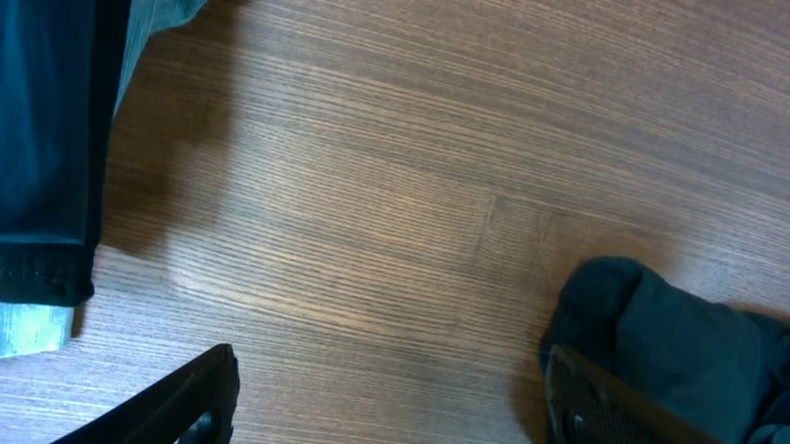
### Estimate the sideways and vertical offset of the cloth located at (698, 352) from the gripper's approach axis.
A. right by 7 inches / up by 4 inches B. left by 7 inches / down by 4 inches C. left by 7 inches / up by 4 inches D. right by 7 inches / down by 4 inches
D.

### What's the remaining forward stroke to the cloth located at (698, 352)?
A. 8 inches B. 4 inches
B.

